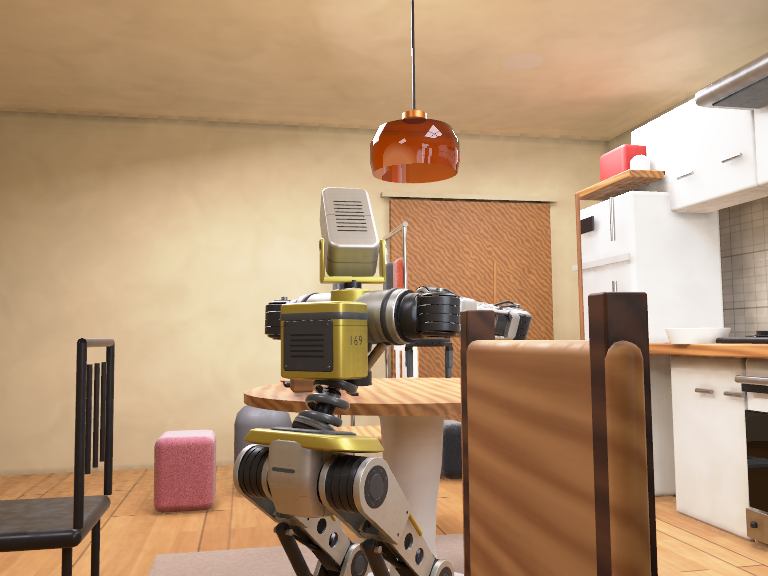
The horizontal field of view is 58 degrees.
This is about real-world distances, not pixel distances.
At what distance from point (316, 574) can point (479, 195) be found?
449.7 cm

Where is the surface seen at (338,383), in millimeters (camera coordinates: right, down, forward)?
(-96, 202, 1464)

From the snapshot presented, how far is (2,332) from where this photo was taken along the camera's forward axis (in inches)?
200.83

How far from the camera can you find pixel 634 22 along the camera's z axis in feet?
12.647

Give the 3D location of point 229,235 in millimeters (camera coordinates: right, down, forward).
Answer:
(-1220, -415, 5475)

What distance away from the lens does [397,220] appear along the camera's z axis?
5.676m

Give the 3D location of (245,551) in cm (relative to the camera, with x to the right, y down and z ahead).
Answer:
(-62.4, 118.7, 312.4)

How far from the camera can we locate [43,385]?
512.9cm

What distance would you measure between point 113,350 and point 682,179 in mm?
3391

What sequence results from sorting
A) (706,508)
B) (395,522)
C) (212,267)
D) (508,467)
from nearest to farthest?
(508,467)
(395,522)
(706,508)
(212,267)

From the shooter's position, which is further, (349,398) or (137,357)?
(137,357)

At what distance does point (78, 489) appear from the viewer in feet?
5.895

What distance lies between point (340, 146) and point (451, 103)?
1041mm

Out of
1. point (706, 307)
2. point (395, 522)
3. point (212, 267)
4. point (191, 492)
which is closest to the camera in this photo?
point (395, 522)

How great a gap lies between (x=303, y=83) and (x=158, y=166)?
57.50 inches

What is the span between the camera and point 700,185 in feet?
13.085

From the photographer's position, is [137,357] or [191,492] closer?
[191,492]

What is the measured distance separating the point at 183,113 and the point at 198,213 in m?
0.768

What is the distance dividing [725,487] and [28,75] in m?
4.772

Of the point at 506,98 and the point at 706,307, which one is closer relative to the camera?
the point at 706,307

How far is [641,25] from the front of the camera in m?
3.893

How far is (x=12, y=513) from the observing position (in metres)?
1.963

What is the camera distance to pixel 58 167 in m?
5.261
